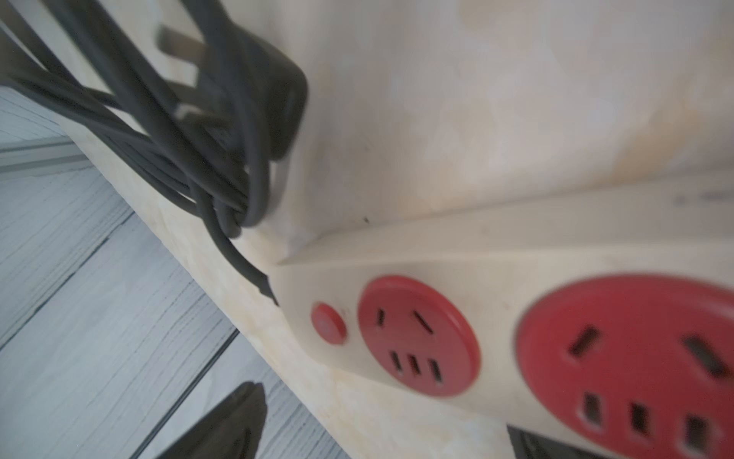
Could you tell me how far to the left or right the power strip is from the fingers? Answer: 0.027 meters right
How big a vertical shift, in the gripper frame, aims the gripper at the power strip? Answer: 0.055 meters up
